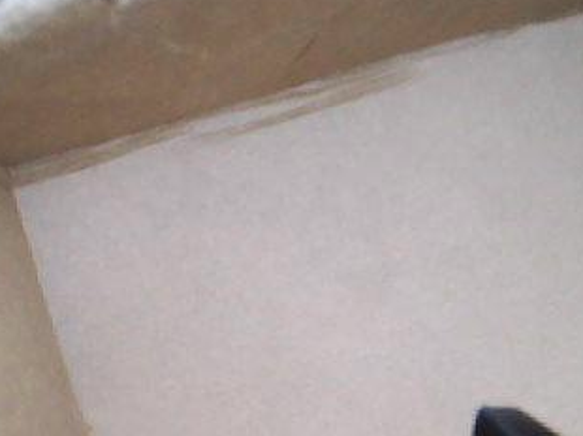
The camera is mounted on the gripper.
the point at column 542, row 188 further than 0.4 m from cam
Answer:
No.
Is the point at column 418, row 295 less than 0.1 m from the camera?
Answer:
No.
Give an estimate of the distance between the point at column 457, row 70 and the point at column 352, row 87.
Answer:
Approximately 0.026 m.
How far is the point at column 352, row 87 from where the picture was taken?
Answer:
It's about 0.210 m away.
